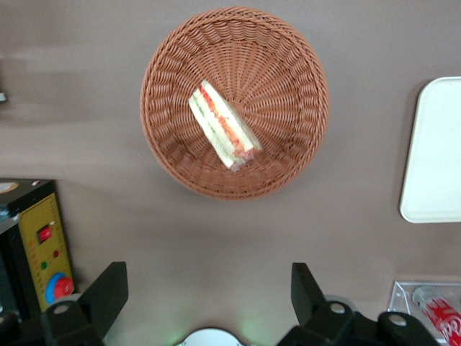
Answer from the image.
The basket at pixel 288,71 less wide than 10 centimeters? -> no
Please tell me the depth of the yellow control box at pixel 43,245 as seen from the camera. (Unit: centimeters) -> Close to 50.2 centimeters.
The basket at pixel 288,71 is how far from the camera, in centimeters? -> The camera is 45.4 centimeters from the basket at pixel 288,71.
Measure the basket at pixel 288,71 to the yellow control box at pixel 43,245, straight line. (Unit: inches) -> ~20.7 inches
